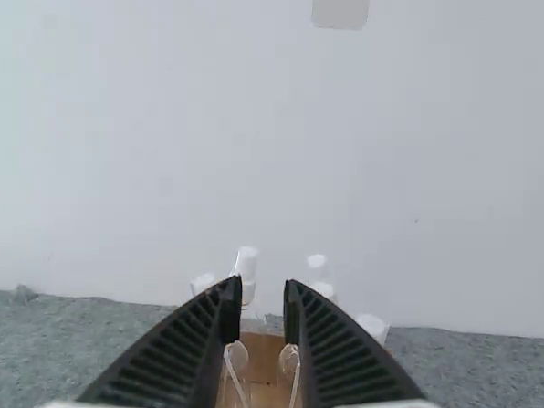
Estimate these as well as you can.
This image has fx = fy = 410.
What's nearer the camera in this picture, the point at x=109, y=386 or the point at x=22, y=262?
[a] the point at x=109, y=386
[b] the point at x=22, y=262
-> [a] the point at x=109, y=386
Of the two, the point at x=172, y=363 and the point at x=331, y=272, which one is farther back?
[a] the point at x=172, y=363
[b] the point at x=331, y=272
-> [b] the point at x=331, y=272
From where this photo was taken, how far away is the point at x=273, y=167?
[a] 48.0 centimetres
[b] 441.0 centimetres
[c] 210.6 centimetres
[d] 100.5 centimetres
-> [a] 48.0 centimetres
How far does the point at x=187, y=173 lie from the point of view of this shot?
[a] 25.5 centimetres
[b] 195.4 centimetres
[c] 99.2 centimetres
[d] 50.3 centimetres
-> [d] 50.3 centimetres
